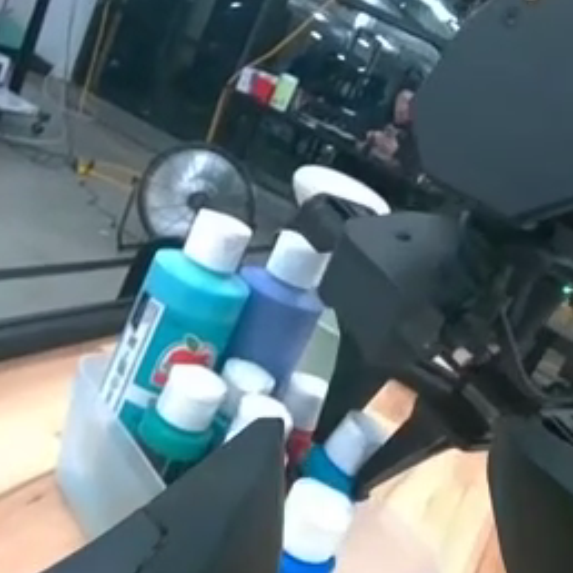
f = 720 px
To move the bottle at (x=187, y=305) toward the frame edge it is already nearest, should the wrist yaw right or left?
Right.

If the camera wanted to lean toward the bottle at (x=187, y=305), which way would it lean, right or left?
Left.

